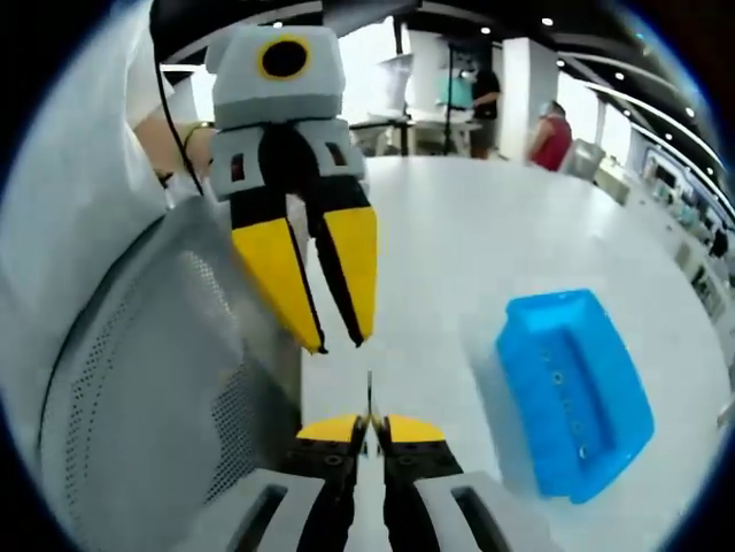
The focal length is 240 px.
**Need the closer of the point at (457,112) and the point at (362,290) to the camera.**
the point at (362,290)

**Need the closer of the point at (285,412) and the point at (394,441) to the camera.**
the point at (394,441)

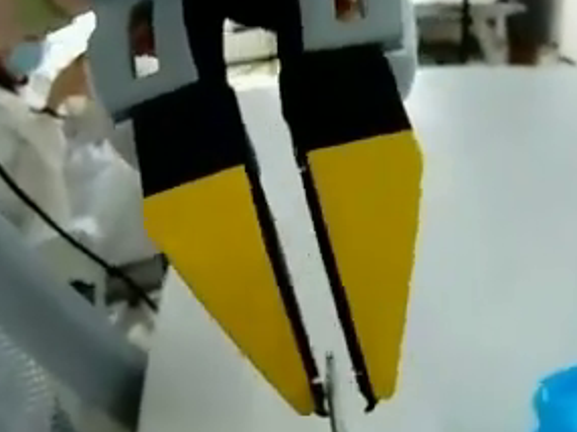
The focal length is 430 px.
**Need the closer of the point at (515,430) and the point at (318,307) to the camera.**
the point at (515,430)

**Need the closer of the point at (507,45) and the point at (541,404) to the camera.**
the point at (541,404)

